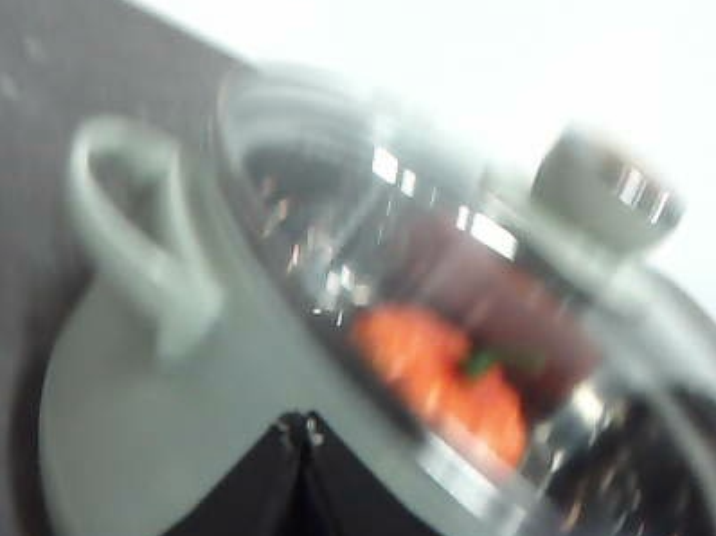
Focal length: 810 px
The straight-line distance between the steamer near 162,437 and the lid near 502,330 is 17.0 cm.
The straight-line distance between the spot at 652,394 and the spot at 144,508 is 23.0 cm.
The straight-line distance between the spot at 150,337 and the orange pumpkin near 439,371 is 12.2 cm.
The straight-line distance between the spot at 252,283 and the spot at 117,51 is 49.4 cm.
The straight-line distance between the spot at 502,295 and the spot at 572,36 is 63.4 cm.
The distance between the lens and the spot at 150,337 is 22.2 cm.
